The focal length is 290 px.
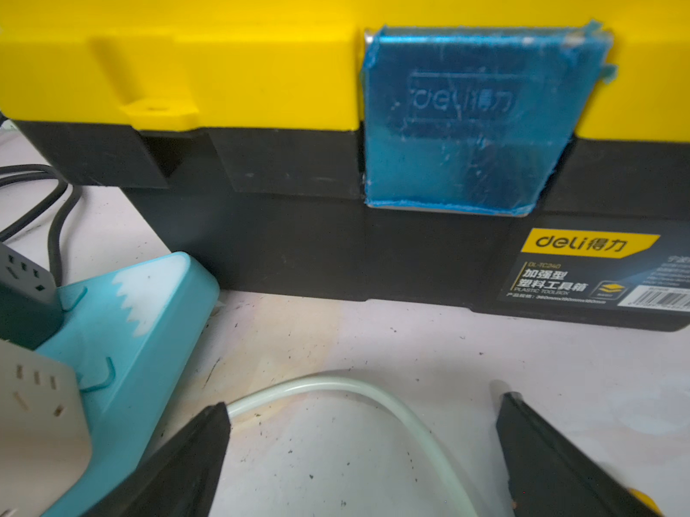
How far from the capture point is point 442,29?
0.247 ft

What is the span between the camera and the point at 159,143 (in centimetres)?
11.8

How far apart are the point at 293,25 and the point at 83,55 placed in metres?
0.07

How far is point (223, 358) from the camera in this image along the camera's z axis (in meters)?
0.19

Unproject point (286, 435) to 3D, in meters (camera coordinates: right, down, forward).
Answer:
(-0.031, 0.089, 0.160)

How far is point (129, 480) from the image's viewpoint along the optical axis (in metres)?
0.07

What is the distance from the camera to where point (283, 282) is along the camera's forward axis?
0.652ft

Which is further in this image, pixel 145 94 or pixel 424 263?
pixel 424 263

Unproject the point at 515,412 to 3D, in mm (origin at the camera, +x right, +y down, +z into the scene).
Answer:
(51, 43, 85)

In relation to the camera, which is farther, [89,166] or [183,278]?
[183,278]

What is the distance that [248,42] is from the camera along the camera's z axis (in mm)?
84

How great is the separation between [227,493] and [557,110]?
20.1cm

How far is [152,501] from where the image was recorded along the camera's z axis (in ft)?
0.21

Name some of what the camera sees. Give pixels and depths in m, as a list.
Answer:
- socket block (142, 322): 0.155 m

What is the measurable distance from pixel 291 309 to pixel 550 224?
16.1 centimetres

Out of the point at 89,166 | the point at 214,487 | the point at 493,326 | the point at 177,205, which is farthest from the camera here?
the point at 493,326

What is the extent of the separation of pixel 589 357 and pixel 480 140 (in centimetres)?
16.1

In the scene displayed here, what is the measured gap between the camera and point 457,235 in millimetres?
135
